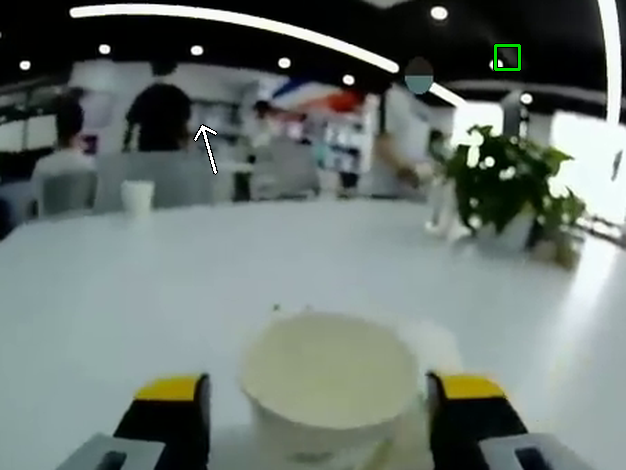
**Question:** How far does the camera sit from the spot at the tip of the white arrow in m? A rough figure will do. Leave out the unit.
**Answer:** 4.4

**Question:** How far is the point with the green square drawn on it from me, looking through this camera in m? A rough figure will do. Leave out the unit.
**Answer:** 3.0

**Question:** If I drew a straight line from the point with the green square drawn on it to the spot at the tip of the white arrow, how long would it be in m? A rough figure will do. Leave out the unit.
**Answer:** 4.9

